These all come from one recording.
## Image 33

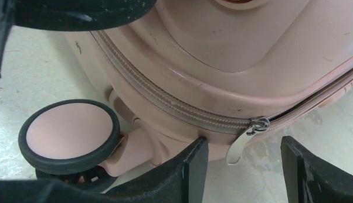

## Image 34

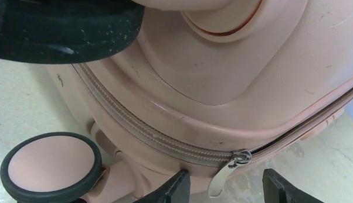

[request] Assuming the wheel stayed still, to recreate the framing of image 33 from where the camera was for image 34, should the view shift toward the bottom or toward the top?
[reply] toward the bottom
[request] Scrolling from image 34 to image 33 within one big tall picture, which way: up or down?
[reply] down
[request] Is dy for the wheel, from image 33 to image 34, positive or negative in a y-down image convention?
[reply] positive
